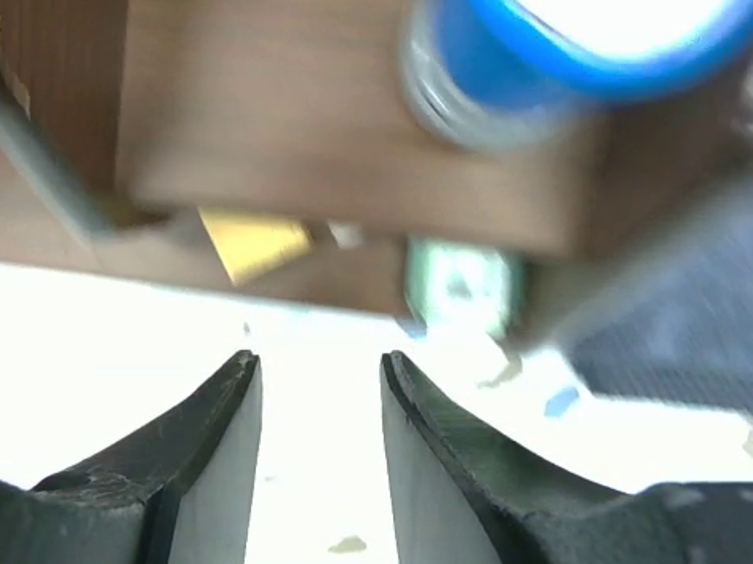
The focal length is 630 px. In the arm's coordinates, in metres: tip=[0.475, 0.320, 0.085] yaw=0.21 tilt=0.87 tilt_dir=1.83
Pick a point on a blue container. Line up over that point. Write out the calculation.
Blue container: at (537, 24)
Where the gripper would land: (331, 341)
Error right in the picture ≈ 0.025 m
Error up in the picture ≈ 0.043 m
Picture right, in the arm's axes = (cos(yaw), sin(yaw)) = (cos(0.21), sin(0.21)) = (0.978, 0.208)
Picture up, in the arm's axes = (-sin(yaw), cos(yaw)) = (-0.208, 0.978)
Move = error right × picture right + error up × picture up = 0.025 × (0.978, 0.208) + 0.043 × (-0.208, 0.978) = (0.016, 0.047) m
New position = tip + move = (0.475, 0.320) + (0.016, 0.047) = (0.491, 0.367) m
Distance to move = √(0.016² + 0.047²) = 0.050 m
Lined up to begin with (within 0.02 m)? 0.050 ≥ 0.02, so no
